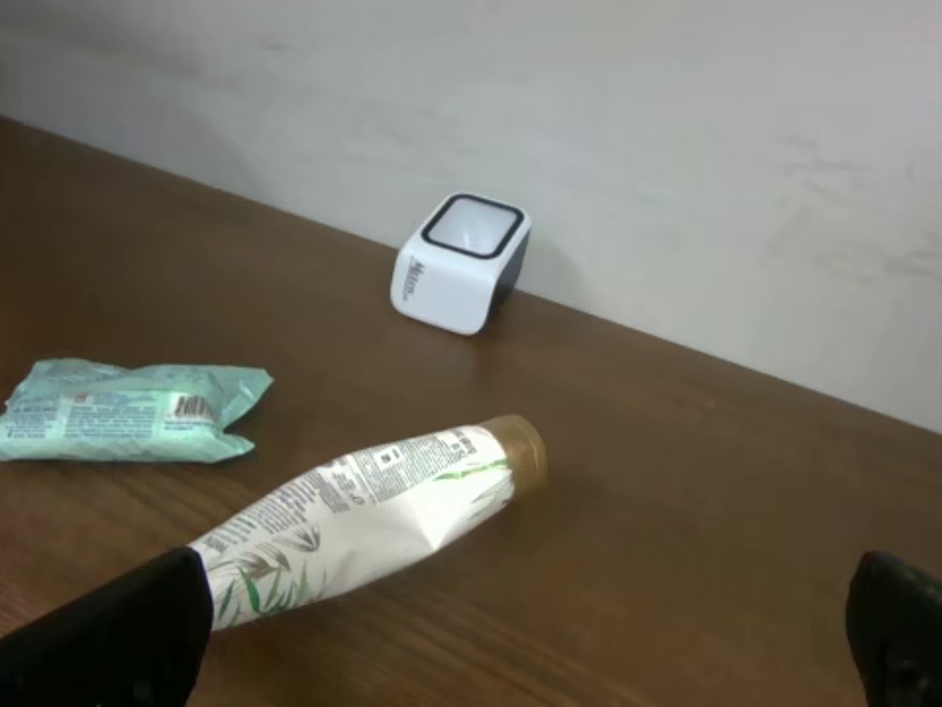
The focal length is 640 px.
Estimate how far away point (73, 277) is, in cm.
50.6
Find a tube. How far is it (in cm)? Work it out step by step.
Pixel: (362, 517)
Edge pixels: (344, 456), (393, 569)
Span in the image = sqrt((393 - 344)^2 + (569 - 456)^2) = 123 px
True span ≈ 6.1 cm
Depth = focal length * true span / span in the image = 640 * 6.1 / 123 = 31.7 cm
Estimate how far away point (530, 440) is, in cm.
35.8
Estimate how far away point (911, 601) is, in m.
0.08
